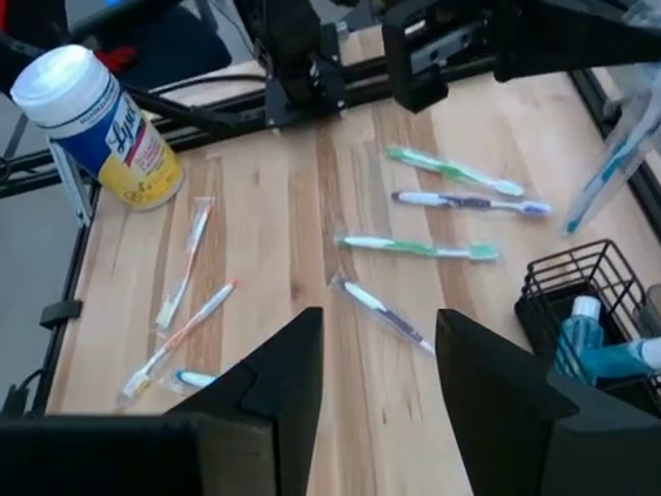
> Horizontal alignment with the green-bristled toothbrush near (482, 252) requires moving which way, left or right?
right
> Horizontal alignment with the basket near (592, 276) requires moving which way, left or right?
right
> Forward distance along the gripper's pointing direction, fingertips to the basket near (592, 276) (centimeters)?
30.0
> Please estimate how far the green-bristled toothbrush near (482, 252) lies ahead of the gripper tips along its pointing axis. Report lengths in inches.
14.6
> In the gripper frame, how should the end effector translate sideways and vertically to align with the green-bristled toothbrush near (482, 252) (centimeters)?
right 15.1; down 12.4
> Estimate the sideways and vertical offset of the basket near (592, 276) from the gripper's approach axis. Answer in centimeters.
right 23.7; down 12.1
